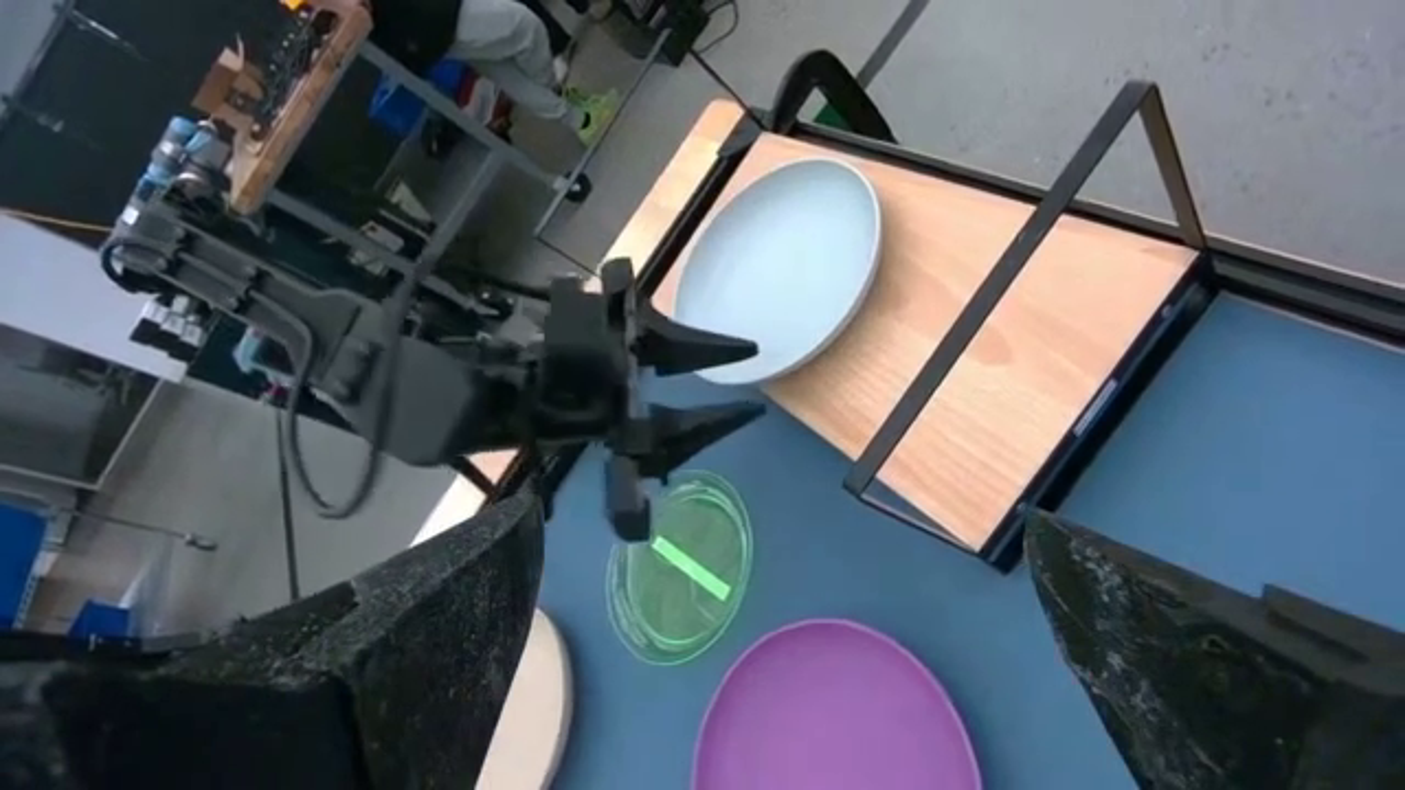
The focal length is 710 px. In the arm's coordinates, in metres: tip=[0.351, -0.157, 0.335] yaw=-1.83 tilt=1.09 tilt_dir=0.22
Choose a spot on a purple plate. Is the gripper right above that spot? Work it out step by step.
Purple plate: pixel (830, 714)
Where the gripper would land: (1213, 726)
Gap right in the image ≈ -0.199 m
Gap up in the image ≈ 0.022 m
Image right, in the arm's axes = (cos(yaw), sin(yaw)) = (cos(-1.83), sin(-1.83)) = (-0.256, -0.967)
Image up, in the arm's axes = (-sin(yaw), cos(yaw)) = (0.967, -0.256)
Move = gap right * image right + gap up * image up = -0.199 * (-0.256, -0.967) + 0.022 * (0.967, -0.256) = (0.072, 0.187) m
New position = tip + move = (0.351, -0.157) + (0.072, 0.187) = (0.423, 0.030) m
Distance to move = sqrt(0.072^2 + 0.187^2) = 0.200 m
Lined up (within 0.02 m)? 0.200 >= 0.02, so no
